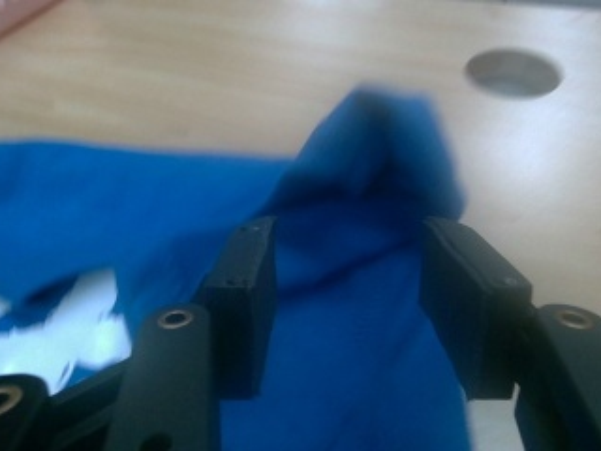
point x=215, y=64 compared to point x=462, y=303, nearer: point x=462, y=303
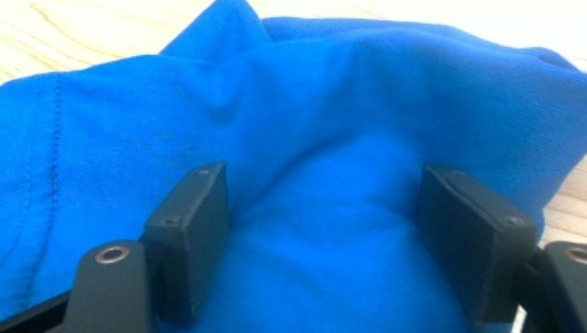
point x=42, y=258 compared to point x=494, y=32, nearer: point x=42, y=258
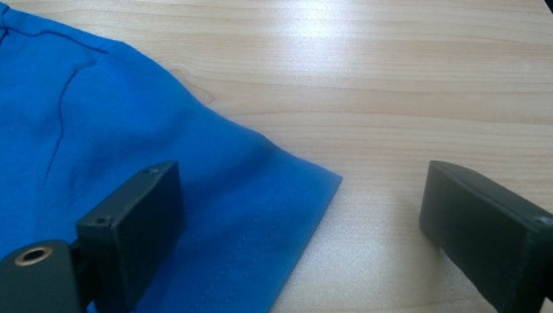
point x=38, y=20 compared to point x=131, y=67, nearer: point x=131, y=67
